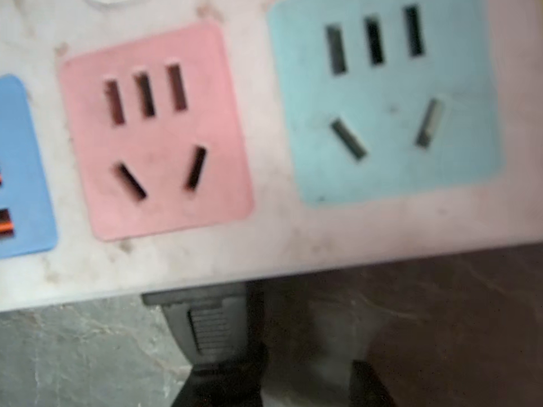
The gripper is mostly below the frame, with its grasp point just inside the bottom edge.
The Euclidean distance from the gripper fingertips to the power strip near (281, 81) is 0.072 meters.
